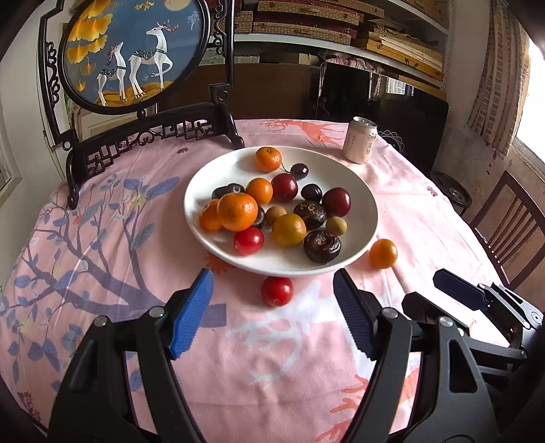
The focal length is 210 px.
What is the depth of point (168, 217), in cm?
25.7
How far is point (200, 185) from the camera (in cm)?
28.0
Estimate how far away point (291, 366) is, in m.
0.150
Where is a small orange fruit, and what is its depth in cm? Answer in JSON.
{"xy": [383, 253], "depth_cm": 21.4}
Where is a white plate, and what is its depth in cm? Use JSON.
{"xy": [366, 191], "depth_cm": 28.5}
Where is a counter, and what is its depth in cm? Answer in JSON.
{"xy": [102, 239], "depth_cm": 22.7}
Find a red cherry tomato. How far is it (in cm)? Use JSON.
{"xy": [277, 290], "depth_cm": 18.1}
